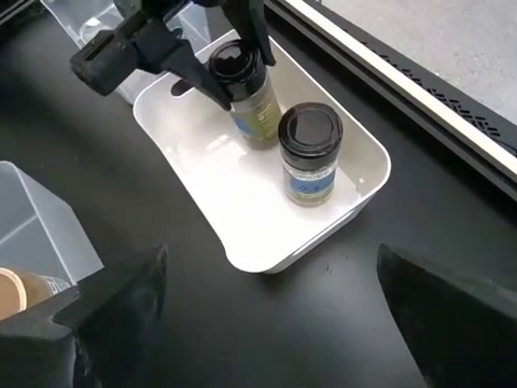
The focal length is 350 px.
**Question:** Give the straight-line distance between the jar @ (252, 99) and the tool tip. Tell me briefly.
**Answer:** About 0.198 m straight-line.

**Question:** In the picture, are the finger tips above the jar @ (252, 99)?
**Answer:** No.

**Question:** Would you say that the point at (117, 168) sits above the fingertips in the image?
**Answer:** Yes.

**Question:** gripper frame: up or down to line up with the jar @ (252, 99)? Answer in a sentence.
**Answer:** Shift up.

